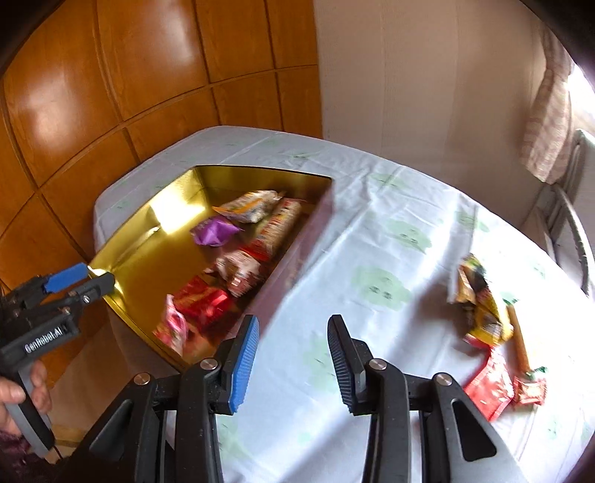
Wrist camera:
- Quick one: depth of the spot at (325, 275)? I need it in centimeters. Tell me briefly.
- The spot at (325, 275) sits 24.6 centimeters from the camera.
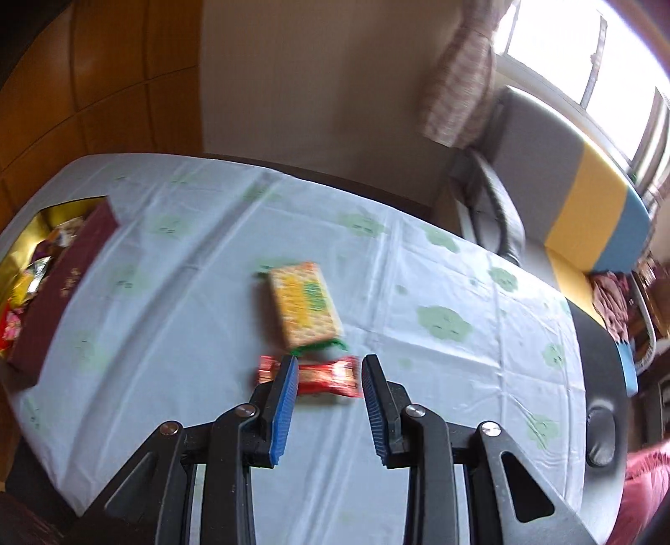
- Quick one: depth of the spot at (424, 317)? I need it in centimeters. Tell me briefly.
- The spot at (424, 317) sits 26.7 centimeters from the camera.
